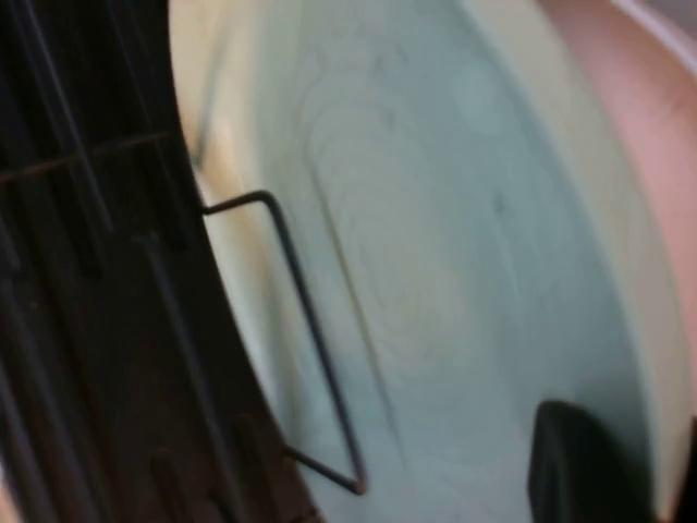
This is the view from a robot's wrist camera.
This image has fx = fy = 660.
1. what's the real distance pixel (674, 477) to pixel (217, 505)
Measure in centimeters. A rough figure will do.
19
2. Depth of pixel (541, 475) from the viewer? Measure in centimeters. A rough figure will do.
11
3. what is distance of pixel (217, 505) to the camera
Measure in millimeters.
249
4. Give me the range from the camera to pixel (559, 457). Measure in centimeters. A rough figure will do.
9
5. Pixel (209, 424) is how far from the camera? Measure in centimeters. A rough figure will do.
25
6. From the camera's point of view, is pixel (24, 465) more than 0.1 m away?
yes
